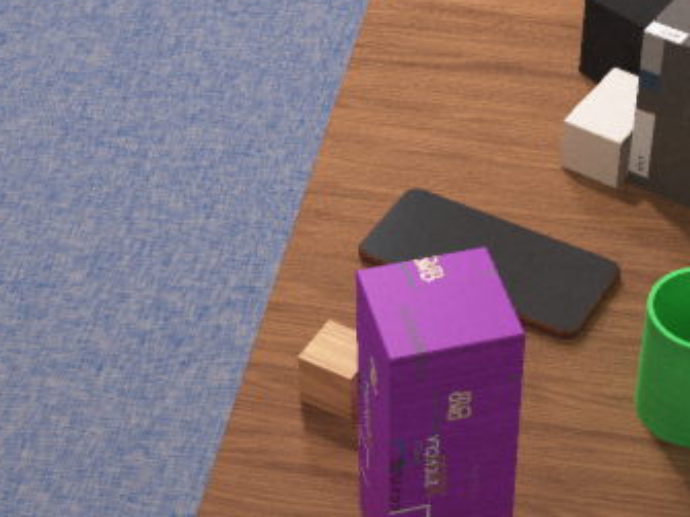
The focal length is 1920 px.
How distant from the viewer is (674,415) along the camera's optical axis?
1.091 meters

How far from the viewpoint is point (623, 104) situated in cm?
127.5

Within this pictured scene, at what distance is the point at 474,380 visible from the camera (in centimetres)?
93.1

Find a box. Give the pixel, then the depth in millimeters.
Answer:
(437, 417), 943 millimeters

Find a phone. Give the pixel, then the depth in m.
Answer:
(524, 258), 1.212 m

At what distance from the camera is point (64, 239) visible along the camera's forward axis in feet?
8.112

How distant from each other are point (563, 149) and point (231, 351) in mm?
1095

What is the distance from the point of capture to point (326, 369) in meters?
1.106

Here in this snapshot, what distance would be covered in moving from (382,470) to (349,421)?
14.3 centimetres

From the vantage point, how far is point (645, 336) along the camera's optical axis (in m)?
1.085

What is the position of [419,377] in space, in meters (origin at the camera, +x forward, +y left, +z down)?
(0.920, -0.036, 0.057)

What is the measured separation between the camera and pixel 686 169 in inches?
48.73

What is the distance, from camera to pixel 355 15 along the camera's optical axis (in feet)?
9.259

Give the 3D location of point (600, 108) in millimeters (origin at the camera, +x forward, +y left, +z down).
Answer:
(1272, -169, -99)

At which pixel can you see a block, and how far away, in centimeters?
(602, 130), 125.5 centimeters

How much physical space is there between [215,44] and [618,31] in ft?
4.978
